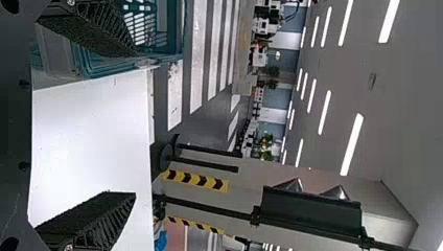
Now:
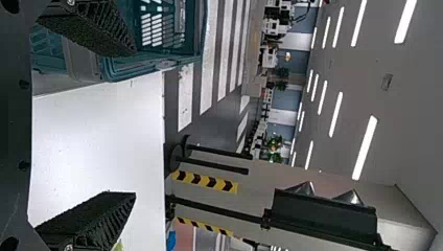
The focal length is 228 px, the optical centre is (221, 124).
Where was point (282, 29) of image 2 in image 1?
[272, 28]
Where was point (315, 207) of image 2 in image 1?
[302, 203]
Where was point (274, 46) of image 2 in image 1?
[264, 45]
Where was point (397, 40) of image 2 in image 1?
[381, 40]
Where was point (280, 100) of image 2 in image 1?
[271, 99]
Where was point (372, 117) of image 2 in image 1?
[358, 115]
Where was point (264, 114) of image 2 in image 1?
[255, 113]
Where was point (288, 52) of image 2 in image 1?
[278, 51]
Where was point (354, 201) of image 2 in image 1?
[341, 196]
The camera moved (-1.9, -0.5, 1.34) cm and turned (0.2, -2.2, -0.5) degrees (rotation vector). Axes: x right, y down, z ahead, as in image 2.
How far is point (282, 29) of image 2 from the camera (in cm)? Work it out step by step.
Match in image 1: (272, 28)
Lens distortion: small
With the camera's turn undone = (272, 28) rotated by (-0.2, 2.2, 0.5) degrees = (282, 29)
Shift in x = 282 − 282 = 0 px, too small to triangulate
Depth by eye ≈ 905.9 cm
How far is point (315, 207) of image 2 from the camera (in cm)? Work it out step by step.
Match in image 1: (302, 203)
Lens distortion: small
With the camera's turn undone = (302, 203) rotated by (-0.2, 2.2, 0.5) degrees = (311, 206)
Shift in x = 311 − 315 = -4 px, too small to triangulate
Depth by eye ≈ 166.2 cm
